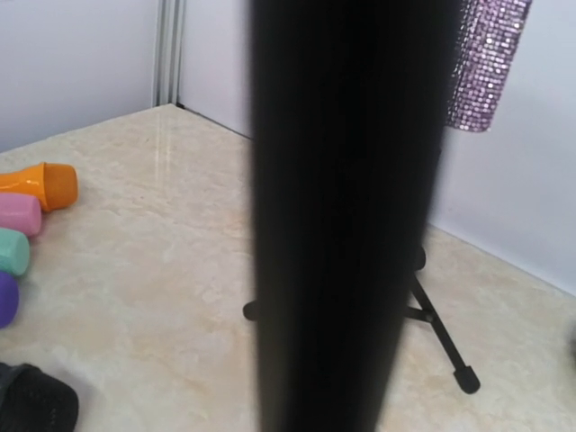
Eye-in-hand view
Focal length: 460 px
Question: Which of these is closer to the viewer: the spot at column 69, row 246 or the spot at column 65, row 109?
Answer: spot at column 69, row 246

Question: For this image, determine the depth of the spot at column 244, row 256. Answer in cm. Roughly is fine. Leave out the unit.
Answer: 43

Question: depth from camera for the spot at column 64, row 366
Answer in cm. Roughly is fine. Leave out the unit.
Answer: 29

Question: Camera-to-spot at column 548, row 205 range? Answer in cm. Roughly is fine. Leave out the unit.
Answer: 47

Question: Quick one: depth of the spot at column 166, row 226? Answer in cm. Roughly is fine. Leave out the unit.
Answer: 45

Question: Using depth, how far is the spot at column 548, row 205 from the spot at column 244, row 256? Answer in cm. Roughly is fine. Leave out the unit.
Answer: 34

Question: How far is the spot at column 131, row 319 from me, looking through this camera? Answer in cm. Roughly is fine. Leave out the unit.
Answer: 34

